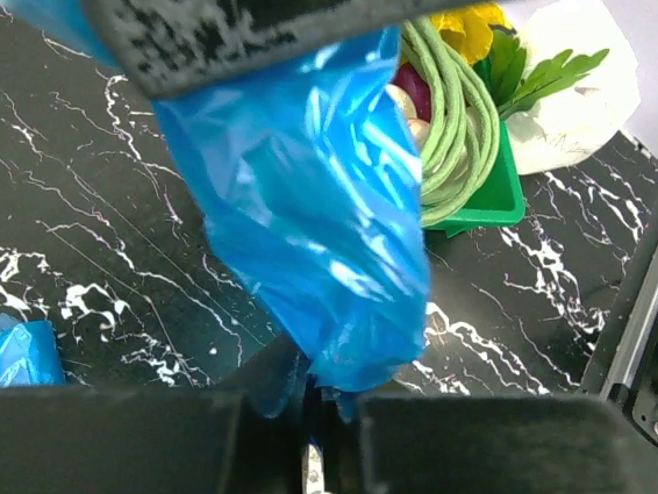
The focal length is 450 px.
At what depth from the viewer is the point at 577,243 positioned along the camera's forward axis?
1.649 feet

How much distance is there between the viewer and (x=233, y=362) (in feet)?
0.309

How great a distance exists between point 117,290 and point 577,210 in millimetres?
482

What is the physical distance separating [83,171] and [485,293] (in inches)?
14.38

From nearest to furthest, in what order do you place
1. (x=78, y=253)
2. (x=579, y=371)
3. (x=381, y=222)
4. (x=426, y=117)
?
(x=381, y=222) → (x=78, y=253) → (x=426, y=117) → (x=579, y=371)

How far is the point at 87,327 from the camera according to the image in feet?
1.012

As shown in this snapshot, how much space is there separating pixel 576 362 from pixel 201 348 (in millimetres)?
362

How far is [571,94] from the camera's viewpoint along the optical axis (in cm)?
41.9

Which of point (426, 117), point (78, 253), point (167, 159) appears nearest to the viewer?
point (78, 253)

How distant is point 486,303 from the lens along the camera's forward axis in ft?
1.421

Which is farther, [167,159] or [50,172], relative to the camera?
[167,159]

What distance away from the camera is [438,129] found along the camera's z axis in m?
0.346

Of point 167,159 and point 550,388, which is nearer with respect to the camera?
point 167,159

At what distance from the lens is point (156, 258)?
34.0 cm

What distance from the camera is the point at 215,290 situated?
0.348m

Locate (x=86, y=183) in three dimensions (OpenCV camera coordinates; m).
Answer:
(-0.184, -0.048, 0.339)

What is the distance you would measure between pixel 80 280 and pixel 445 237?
0.316m

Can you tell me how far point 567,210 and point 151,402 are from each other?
555 millimetres

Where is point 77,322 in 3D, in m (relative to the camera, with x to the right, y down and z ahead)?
(-0.174, 0.052, 0.307)

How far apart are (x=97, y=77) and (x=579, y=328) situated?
1.672 feet

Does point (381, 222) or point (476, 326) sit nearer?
point (381, 222)

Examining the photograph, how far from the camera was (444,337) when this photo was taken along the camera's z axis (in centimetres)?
40.5

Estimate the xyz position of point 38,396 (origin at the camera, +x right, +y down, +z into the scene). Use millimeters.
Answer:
(-22, 11, 33)
